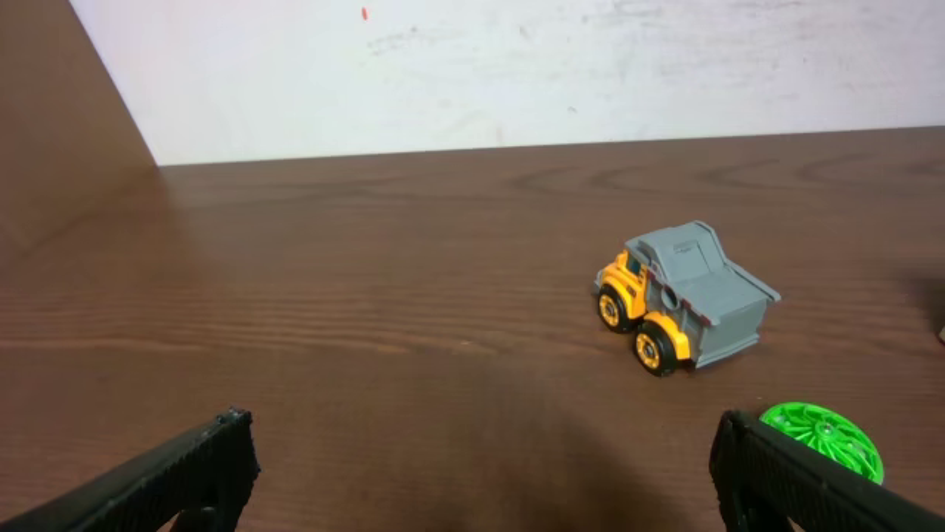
Query: Which side would I find the truck on relative to my fingers, left or right?
Result: right
Query: Which way is the green disc, left or right of the gripper jaws?
Result: right
Query: How far forward along the approach axis does the green disc sit relative to the gripper's fingertips in cm?
Result: 10.4 cm
Query: If we only count the gripper's forward direction, how far is the truck from the fingertips in cm?
Result: 16.1 cm
